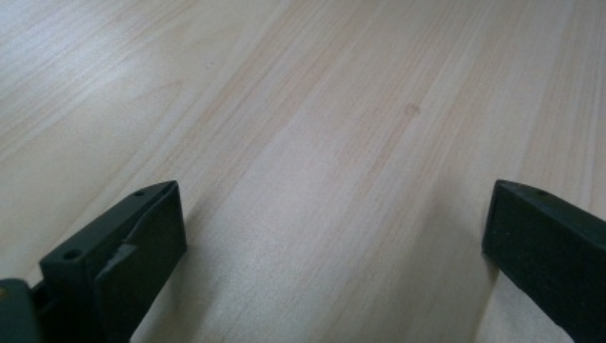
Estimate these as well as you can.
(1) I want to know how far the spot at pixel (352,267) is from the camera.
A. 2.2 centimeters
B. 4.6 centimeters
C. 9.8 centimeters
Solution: C
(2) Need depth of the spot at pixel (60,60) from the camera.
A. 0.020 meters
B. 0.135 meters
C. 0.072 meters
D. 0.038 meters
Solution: B
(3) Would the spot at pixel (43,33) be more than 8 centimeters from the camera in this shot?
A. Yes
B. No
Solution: A
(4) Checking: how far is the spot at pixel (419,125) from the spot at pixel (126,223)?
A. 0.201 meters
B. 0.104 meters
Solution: B
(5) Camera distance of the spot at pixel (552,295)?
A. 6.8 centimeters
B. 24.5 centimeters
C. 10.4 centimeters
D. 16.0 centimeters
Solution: A
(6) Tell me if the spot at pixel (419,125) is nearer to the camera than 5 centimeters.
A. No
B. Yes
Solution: A
